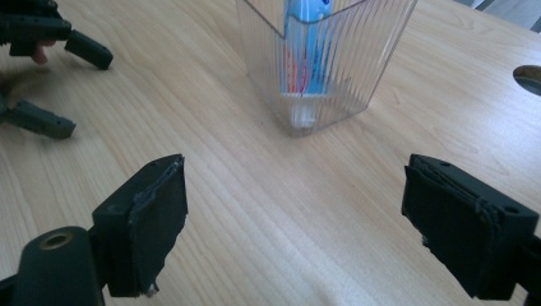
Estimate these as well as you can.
### Seen from the camera, which is farther off, the surface at column 342, row 170 or the surface at column 476, row 259?
surface at column 342, row 170

### I'd like to know which is nearer the camera: the surface at column 218, row 221 or the surface at column 519, row 77.
surface at column 218, row 221

### The surface at column 218, row 129 — depth (centimeters)?
24.3

### Would the surface at column 239, row 110 be farther from the viewpoint than the surface at column 352, row 163?
yes

### Calculate the distance from the surface at column 342, row 170 to the surface at column 476, row 259. (Unit: centimeters)
15.0

